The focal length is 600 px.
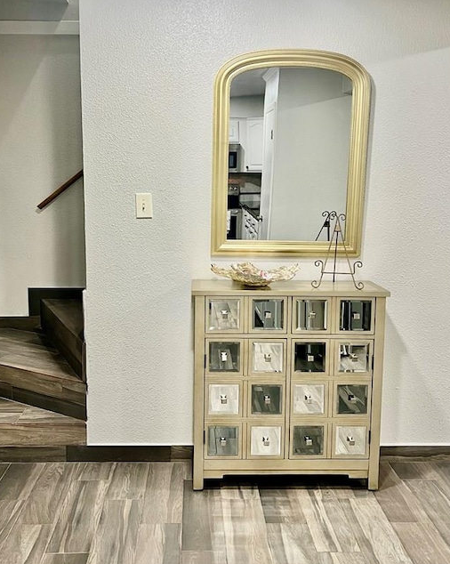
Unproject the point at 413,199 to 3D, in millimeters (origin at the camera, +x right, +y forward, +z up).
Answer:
(876, 2779, 382)

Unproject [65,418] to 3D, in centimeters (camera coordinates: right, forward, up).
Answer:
(-79, 295, -68)

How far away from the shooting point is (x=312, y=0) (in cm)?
262

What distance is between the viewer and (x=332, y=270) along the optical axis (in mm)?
2819

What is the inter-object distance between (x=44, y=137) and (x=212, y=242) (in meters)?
1.57

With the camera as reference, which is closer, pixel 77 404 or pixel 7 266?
pixel 77 404

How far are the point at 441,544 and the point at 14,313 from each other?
2.79 m

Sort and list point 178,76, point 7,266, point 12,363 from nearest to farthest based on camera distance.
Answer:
point 178,76
point 12,363
point 7,266

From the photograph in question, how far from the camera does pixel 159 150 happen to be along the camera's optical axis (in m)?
2.69

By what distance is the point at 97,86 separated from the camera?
2.63m

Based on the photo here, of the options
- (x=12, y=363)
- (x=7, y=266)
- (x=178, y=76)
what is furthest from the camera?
(x=7, y=266)

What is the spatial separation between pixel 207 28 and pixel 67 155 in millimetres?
1466

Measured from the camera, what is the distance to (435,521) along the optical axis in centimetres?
247

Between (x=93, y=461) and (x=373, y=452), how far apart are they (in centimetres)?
133

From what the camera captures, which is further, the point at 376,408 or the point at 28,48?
the point at 28,48

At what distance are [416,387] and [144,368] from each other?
1327mm

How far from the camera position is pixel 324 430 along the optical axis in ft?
8.79

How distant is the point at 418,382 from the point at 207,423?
41.9 inches

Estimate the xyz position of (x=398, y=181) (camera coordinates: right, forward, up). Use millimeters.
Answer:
(802, 2762, 462)

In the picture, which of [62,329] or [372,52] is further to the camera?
[62,329]

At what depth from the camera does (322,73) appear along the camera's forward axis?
2.68 m

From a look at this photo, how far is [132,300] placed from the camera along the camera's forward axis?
2802mm

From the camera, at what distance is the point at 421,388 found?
116 inches
